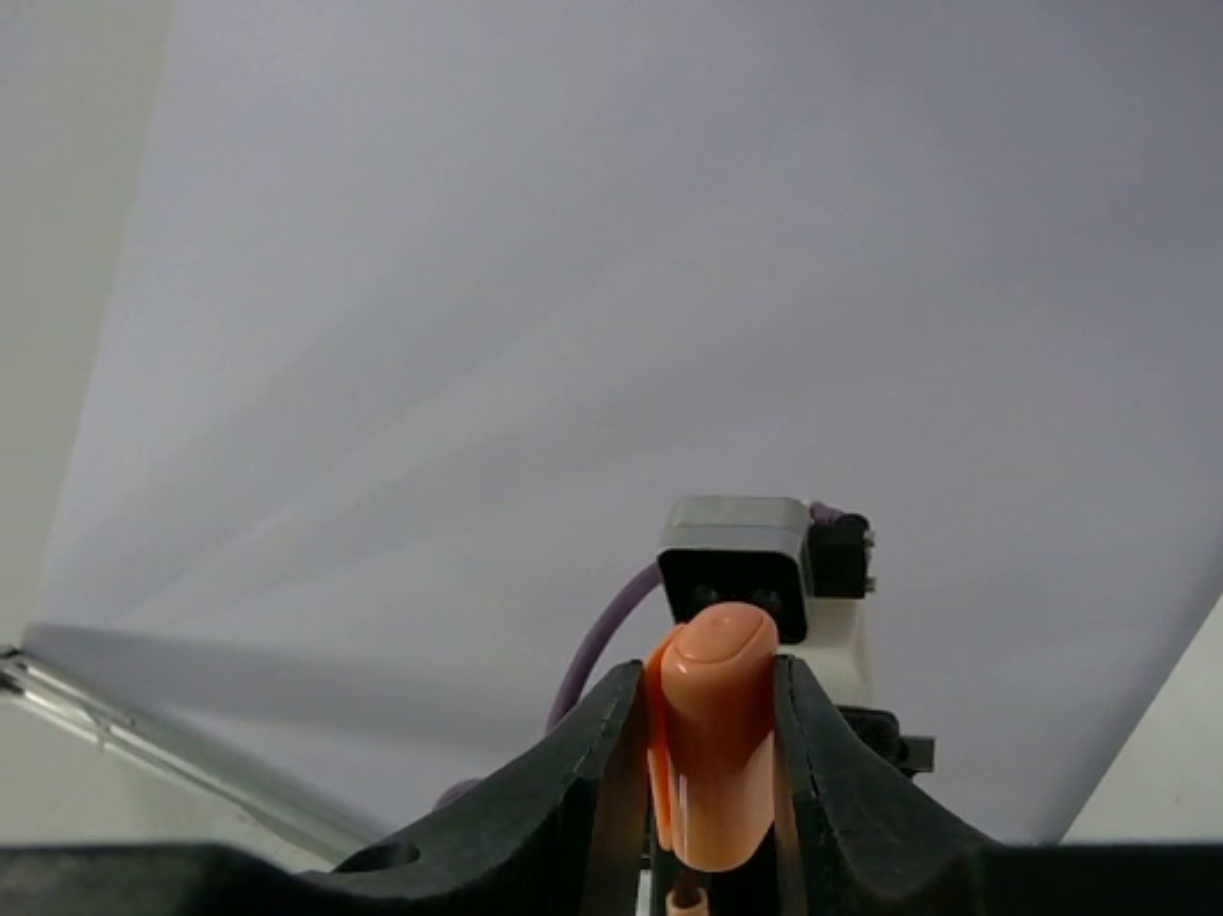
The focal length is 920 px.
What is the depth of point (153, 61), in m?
0.662
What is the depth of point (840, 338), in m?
0.669
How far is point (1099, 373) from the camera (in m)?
0.652
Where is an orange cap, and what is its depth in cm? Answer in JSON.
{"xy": [710, 669], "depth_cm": 13.6}
